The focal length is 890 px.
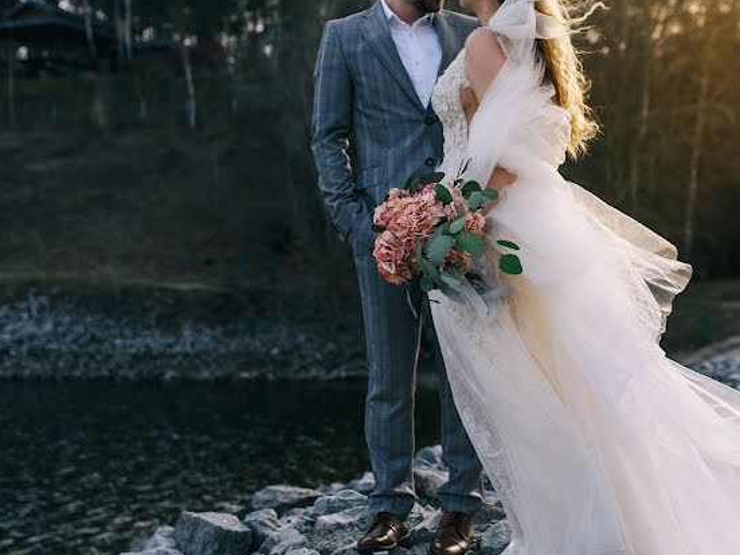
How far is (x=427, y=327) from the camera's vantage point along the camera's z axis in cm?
392

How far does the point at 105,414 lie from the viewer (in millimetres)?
15040

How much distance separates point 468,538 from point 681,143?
2024cm

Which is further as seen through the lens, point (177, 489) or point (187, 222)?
point (187, 222)

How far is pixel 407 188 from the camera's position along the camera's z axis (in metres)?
3.36

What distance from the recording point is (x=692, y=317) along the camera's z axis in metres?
18.2

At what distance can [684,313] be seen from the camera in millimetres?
18735

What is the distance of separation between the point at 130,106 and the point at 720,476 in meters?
35.7

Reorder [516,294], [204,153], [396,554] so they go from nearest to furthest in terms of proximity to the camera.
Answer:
[516,294], [396,554], [204,153]

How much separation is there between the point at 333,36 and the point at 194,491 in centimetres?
789

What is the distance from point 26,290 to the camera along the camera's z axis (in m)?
22.4

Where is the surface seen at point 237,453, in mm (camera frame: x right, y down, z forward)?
(-1764, 2357, 12182)

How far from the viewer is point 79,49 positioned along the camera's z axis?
38.8 meters

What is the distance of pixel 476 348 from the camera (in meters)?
3.08

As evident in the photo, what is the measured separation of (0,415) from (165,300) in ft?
23.1

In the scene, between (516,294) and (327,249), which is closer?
(516,294)

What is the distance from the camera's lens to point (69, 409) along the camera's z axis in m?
15.5

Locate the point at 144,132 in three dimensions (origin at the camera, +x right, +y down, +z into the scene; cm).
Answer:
(-851, -552, 3475)

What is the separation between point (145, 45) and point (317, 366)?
999 inches

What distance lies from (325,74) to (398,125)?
0.37 m

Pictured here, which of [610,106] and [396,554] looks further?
[610,106]

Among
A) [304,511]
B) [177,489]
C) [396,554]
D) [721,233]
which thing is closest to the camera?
[396,554]

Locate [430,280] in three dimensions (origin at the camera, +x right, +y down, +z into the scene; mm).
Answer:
(205, 9, 2993)
